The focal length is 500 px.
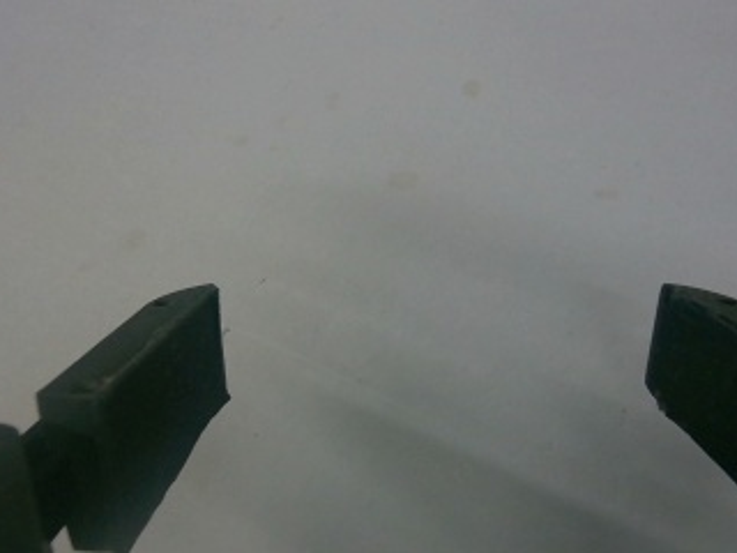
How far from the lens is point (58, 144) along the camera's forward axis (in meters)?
0.194

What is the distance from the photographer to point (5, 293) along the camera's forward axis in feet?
0.538

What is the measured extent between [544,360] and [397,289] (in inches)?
1.67

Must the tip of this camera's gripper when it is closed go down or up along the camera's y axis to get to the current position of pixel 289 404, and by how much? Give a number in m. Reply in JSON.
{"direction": "down", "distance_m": 0.026}

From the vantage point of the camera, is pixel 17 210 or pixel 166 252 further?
pixel 17 210

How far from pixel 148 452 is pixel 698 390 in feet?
0.281

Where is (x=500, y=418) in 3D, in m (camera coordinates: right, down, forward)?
(0.031, 0.033, 0.116)

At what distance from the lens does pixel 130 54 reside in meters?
0.213

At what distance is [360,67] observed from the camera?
180mm

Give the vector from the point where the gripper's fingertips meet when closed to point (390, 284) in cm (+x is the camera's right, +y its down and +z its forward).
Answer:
(-0.7, -0.4, 2.6)

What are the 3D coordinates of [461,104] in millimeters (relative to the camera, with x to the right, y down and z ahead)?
(31, -56, 163)

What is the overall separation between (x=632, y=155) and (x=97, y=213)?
0.171 metres

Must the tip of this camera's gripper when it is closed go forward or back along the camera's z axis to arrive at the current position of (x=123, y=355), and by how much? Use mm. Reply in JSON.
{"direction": "back", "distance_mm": 42}

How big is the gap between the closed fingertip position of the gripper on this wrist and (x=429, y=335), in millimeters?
20

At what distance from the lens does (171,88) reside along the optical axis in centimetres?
19.6

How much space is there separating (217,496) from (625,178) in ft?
0.448

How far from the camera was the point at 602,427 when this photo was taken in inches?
4.36

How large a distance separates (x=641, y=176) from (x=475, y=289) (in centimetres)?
5.8

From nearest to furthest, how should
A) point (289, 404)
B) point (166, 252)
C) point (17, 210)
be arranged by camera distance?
point (289, 404)
point (166, 252)
point (17, 210)

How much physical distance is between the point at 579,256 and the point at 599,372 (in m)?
0.031

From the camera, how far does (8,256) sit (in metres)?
0.171

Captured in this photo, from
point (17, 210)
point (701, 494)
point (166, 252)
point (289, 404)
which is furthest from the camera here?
point (17, 210)

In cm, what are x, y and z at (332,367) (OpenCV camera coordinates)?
(-0.9, 2.4, 13.0)

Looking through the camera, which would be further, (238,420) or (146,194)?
(146,194)

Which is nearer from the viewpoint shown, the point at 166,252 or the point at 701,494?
the point at 701,494

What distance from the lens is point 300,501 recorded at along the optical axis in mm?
117

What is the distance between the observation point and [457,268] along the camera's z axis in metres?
0.136
